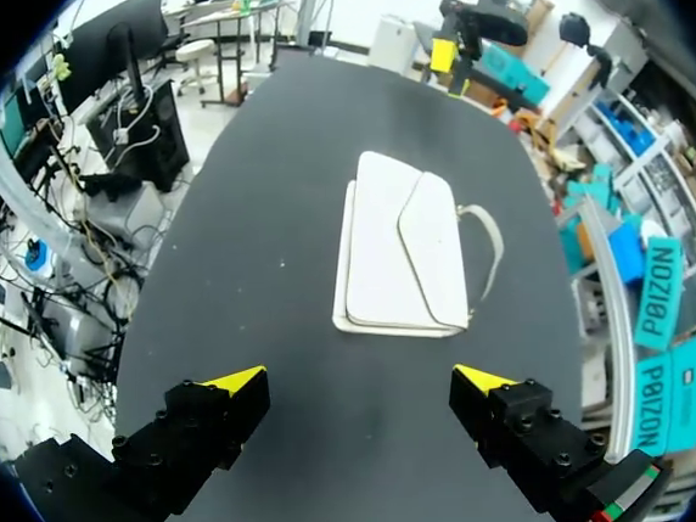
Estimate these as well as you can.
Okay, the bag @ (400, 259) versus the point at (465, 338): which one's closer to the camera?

the bag @ (400, 259)

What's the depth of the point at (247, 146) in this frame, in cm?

34.0 centimeters

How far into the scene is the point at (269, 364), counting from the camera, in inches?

8.9 inches

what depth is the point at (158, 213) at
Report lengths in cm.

89.7 centimeters

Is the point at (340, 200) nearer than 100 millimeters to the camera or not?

no

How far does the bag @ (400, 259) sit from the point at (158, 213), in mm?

1118 millimeters

